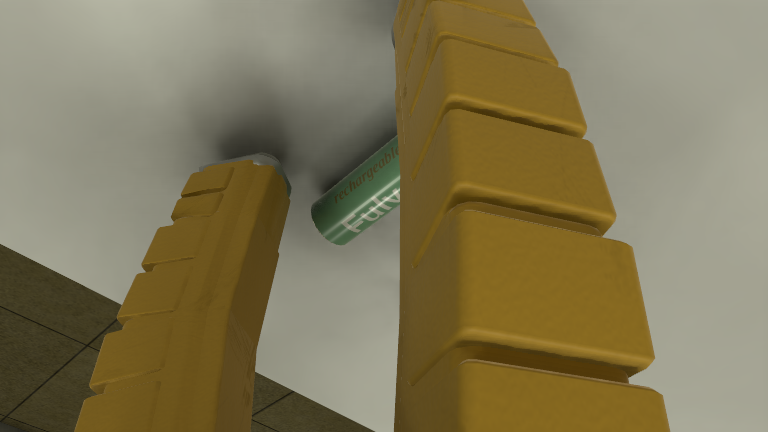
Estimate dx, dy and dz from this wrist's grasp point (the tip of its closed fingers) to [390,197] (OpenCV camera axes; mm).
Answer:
(1, 9, 3)

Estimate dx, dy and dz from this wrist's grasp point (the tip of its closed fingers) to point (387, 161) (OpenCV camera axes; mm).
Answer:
(0, 1, 0)

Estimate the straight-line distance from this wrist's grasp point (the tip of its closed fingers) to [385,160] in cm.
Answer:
0.1

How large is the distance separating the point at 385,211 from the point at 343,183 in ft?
0.042

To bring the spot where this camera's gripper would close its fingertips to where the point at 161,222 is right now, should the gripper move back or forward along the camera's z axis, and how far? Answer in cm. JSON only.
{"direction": "forward", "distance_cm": 2.8}

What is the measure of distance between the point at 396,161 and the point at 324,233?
2.9 cm

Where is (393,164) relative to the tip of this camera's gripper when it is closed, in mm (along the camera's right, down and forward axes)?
(1, 1, -1)

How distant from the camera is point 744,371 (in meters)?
0.219

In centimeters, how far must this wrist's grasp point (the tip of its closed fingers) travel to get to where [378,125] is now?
1.1

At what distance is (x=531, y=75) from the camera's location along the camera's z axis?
0.227ft

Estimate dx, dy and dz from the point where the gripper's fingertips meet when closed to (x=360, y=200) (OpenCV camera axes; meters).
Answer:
(-0.007, 0.010, 0.005)

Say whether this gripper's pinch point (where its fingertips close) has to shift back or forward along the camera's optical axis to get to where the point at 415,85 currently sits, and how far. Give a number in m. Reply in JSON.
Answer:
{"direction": "back", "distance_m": 0.061}

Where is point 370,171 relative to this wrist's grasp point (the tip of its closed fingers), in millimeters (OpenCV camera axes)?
(-4, 3, 3)

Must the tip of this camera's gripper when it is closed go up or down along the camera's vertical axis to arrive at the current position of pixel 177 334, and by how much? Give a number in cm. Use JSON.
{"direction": "down", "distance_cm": 3.5}

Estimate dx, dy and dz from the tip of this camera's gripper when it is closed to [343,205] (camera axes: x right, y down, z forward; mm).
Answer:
(-11, 11, 7)

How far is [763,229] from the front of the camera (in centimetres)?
17.0

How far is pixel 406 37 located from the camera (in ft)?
0.313

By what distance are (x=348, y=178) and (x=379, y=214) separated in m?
0.012

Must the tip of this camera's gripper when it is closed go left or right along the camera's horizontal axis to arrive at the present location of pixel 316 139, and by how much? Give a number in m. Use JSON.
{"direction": "left", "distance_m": 0.018}

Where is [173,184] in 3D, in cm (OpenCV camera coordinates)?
(-5.7, -0.9, 15.9)
